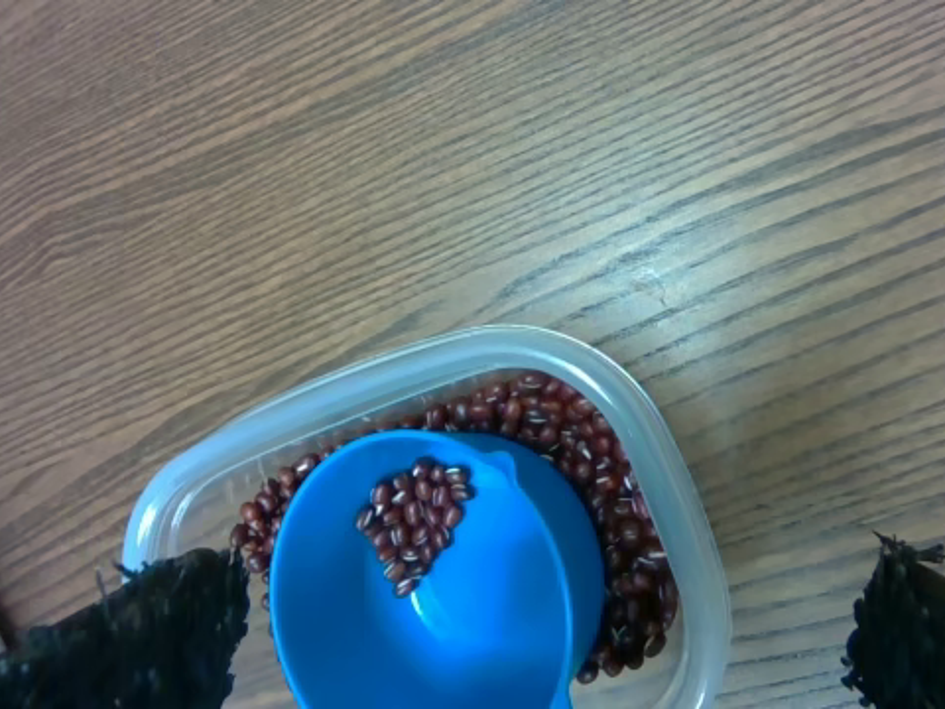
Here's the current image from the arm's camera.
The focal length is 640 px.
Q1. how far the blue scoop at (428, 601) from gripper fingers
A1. 123 mm

